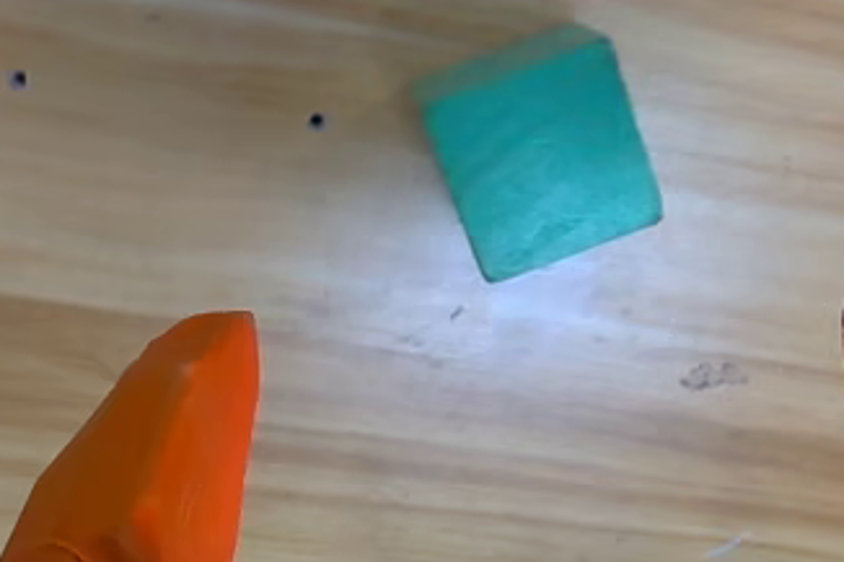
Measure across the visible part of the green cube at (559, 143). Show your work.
Actual size: about 3.9 cm
Endpoints: (449, 184), (633, 116)
Apparent size = sqrt((633 - 449)^2 + (184 - 116)^2) = 196 px
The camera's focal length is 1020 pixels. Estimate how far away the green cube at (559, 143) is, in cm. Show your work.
Distance from the camera = focal length * actual size / apparent size = 1020 * 3.9 / 196 = 20.3 cm
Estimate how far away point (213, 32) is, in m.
0.23
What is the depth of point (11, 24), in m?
0.23
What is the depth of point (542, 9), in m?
0.24
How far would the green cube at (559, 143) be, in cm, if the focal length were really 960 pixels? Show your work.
Distance from the camera = focal length * actual size / apparent size = 960 * 3.9 / 196 = 19.1 cm
